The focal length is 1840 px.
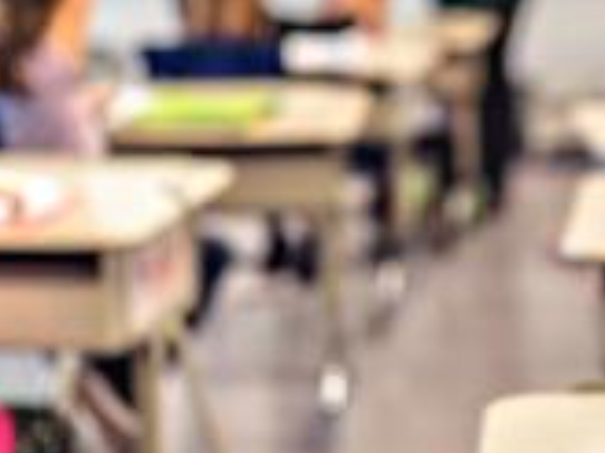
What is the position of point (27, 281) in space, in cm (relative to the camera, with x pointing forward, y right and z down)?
(283, -40, 8)

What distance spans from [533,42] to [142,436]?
3.91m

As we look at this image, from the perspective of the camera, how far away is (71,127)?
11.8 ft

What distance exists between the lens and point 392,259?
4.98 metres

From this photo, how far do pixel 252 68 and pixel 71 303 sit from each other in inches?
62.3

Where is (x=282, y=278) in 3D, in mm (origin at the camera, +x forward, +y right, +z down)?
(5224, -53, 143)

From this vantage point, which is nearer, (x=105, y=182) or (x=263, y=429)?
(x=105, y=182)

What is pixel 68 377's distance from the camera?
3.20 meters

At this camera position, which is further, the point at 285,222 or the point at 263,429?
the point at 285,222

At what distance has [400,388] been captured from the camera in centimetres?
414

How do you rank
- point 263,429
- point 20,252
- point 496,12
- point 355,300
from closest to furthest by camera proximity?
point 20,252 < point 263,429 < point 355,300 < point 496,12

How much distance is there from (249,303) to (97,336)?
2.19 m

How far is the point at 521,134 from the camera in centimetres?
660

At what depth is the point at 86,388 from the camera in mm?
3562

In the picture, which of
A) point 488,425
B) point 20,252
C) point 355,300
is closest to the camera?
point 488,425

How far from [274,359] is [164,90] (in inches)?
28.0

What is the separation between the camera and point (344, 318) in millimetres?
4749

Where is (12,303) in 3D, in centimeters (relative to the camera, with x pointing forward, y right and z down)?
(284, -42, 11)

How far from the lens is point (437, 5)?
19.9ft

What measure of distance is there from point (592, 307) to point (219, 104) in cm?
126

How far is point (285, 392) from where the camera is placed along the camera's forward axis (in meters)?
4.20

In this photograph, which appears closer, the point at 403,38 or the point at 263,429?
the point at 263,429

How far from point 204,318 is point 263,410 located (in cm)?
53
